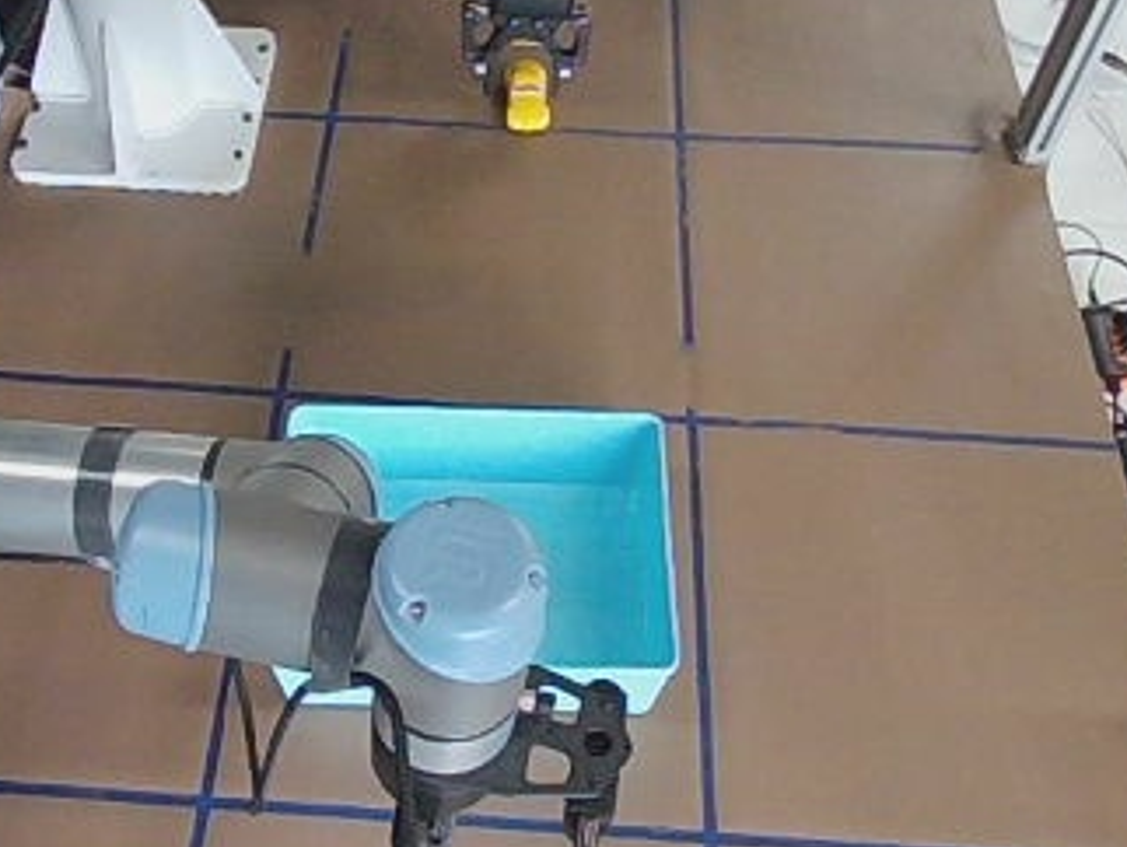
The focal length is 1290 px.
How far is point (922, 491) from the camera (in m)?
1.19
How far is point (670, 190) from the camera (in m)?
1.41
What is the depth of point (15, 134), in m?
1.45
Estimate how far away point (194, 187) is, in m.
1.41
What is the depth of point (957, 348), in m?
1.29
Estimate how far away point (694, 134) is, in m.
1.47
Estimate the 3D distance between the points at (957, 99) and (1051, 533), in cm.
59.1
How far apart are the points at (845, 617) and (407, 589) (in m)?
0.69
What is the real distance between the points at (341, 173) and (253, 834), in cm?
73.7
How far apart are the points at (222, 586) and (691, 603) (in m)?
0.65
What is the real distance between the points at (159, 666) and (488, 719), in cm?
54.9
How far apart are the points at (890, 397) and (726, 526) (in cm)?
23.2
